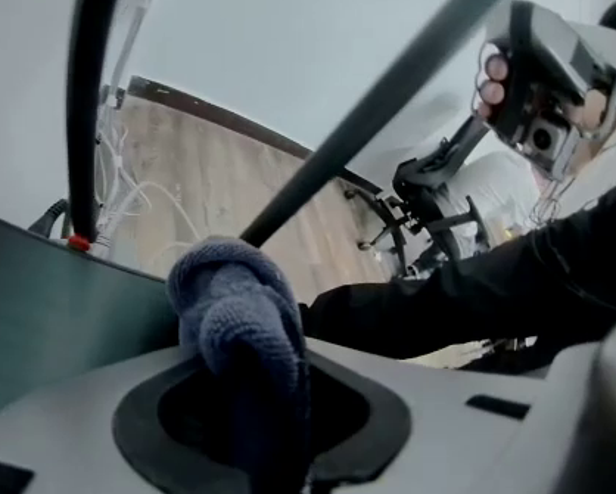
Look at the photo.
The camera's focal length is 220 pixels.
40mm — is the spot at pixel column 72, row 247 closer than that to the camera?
Nope.
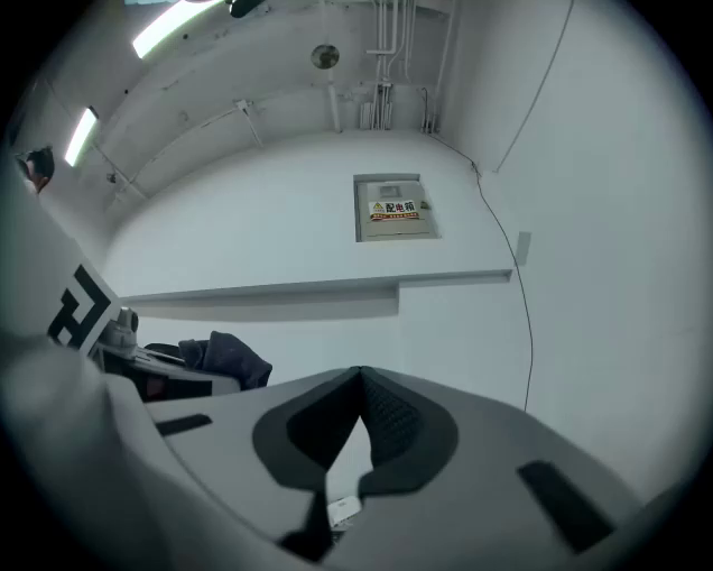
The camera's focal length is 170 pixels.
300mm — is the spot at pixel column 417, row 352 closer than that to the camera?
Nope.
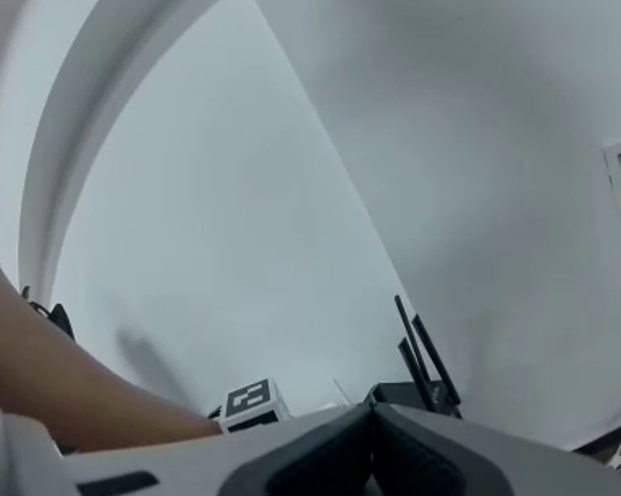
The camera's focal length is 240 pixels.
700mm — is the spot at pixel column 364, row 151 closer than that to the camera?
Yep.
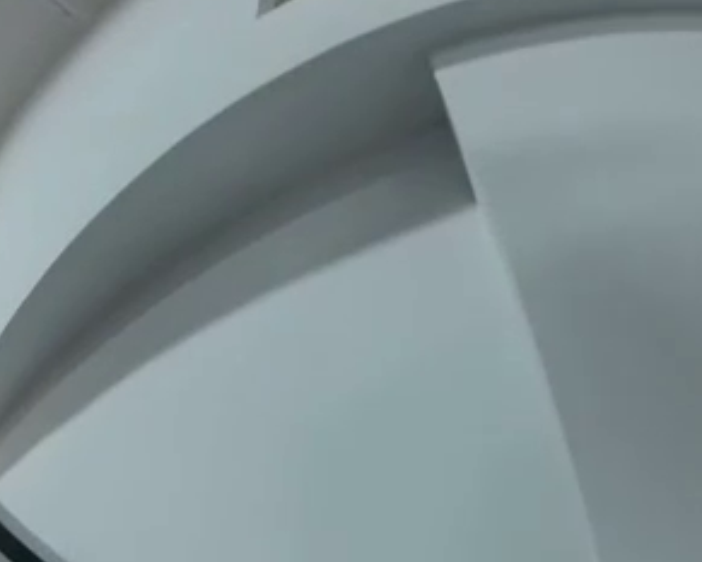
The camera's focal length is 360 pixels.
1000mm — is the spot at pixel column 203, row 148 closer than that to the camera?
Yep.
